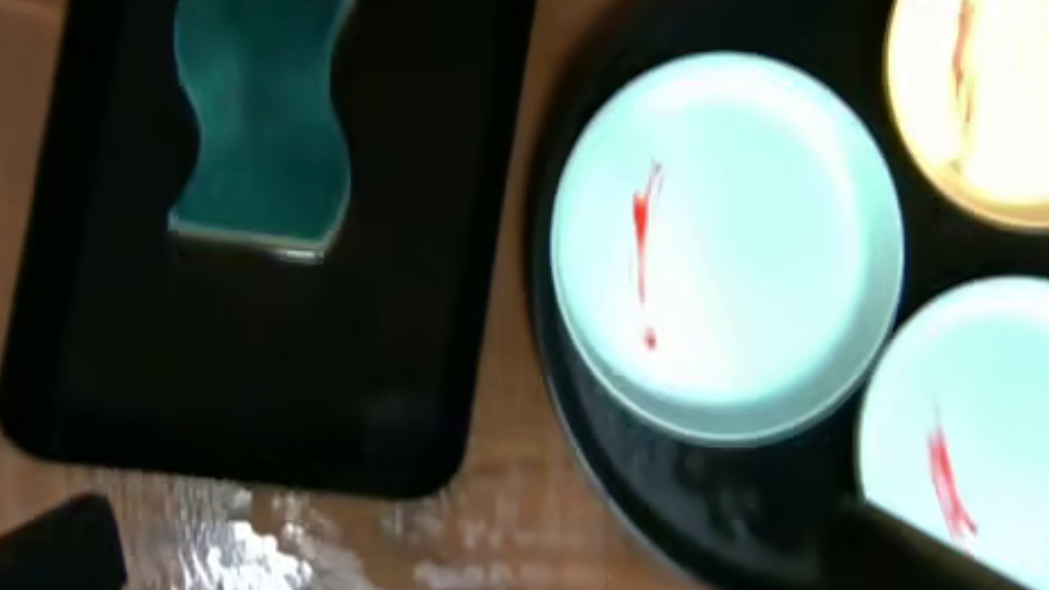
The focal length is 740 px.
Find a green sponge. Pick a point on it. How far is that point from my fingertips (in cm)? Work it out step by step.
Where the fingertips would meet: at (465, 536), depth ≈ 9.5 cm
Green sponge: at (265, 107), depth ≈ 30.9 cm
Ahead = object depth - fingertip depth = 30.9 - 9.5 = 21.4 cm
Right of the fingertips ≈ -8.7 cm
Down from the fingertips ≈ -10.5 cm
Distance = √(ahead² + right² + down²) = √(21.4² + (-8.7)² + (-10.5)²) = 25.4 cm
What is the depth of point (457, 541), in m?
0.35
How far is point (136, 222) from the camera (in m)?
0.33
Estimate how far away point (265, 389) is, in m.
0.34
